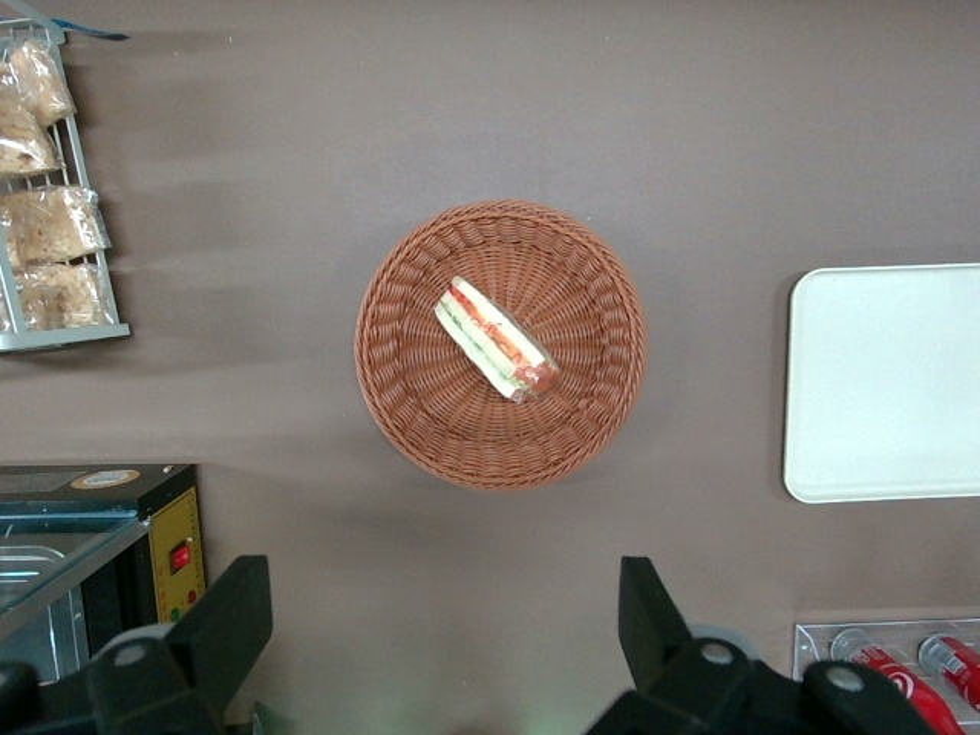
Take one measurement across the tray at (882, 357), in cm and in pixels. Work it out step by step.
Real span ≈ 25.2 cm
Endpoints: (882, 267), (882, 498)
Apparent span = 498 − 267 = 231 px
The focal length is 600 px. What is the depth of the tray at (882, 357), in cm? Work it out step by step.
Depth = focal length × real span ÷ apparent span = 600 × 25.2 ÷ 231 = 65.5 cm
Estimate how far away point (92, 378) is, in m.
0.620
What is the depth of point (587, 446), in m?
0.585
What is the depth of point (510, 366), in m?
0.550
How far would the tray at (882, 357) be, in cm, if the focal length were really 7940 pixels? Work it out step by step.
Depth = focal length × real span ÷ apparent span = 7940 × 25.2 ÷ 231 = 866.2 cm
